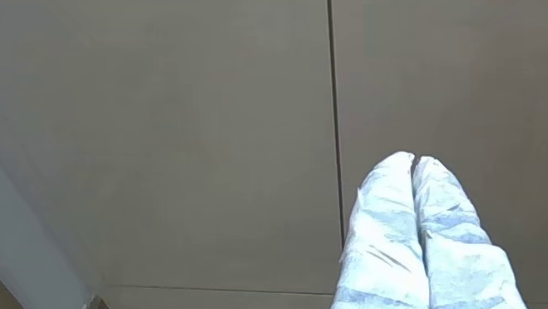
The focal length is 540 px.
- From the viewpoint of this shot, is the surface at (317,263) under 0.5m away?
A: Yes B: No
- B
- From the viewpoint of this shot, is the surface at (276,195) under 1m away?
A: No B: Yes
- B
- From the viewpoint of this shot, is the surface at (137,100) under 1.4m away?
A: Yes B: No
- A
